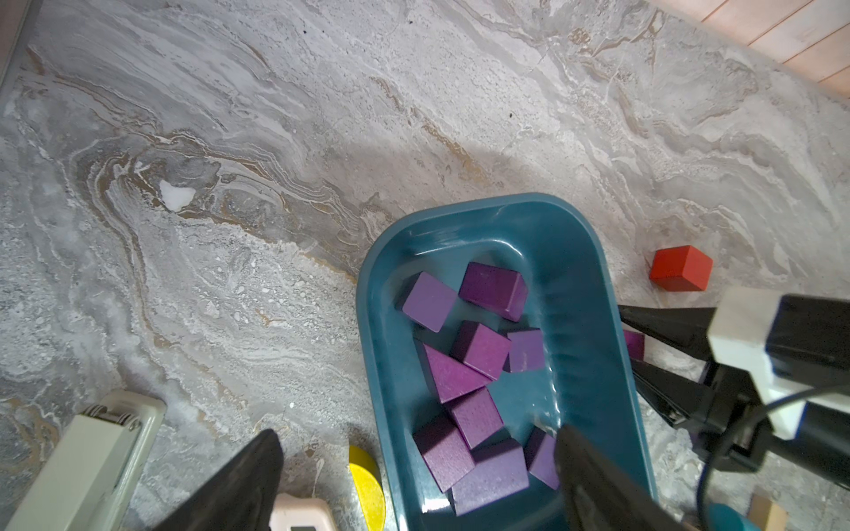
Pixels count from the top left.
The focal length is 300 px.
(1) gripper to the teal storage bin seen at (368, 322): go left or go right?
1. left
2. right
Solution: 1.
(2) Which way, and how far, should the hand shift sideways to be centered on the red cube seen at (681, 275)?
1. left 9.0in
2. right 9.0in
Solution: 2.
(3) How much reach is still needed along the approach axis to get level with the red cube seen at (681, 275)?
1. 6.5in
2. 3.5in
Solution: 1.
(4) What's the camera's distance to the teal storage bin seen at (368, 322)?
1. 10.3in
2. 6.3in
3. 16.7in
Solution: 2.
